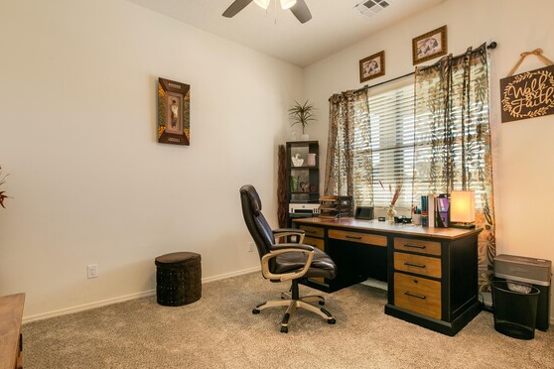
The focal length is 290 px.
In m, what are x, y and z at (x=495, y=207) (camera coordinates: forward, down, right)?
(2.49, 0.20, 1.89)

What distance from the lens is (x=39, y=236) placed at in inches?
92.6

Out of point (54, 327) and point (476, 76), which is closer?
point (54, 327)

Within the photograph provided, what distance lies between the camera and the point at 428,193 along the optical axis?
2808 mm

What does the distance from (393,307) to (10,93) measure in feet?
11.6

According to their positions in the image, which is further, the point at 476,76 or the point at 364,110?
the point at 364,110

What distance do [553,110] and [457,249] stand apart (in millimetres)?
1267

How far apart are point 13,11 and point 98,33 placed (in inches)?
23.2

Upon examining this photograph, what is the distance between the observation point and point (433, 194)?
2622mm

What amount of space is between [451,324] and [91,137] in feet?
10.9

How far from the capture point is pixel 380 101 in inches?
135

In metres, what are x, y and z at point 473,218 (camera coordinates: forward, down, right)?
(2.39, 0.29, 1.63)

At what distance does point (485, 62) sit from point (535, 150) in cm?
85

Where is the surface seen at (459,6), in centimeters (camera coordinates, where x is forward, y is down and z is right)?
(276, -168, 172)

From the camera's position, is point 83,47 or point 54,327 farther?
point 83,47

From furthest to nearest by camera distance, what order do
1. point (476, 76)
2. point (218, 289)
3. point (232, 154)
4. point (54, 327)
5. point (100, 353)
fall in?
point (232, 154)
point (218, 289)
point (476, 76)
point (54, 327)
point (100, 353)

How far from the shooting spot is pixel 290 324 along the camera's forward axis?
2.21 meters

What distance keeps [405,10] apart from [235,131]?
225cm

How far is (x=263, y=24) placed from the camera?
3.23 m

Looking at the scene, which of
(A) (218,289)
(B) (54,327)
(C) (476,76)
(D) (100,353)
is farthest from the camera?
(A) (218,289)

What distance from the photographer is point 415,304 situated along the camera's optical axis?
2.23m

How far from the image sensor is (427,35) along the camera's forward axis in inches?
117

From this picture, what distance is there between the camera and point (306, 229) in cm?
314
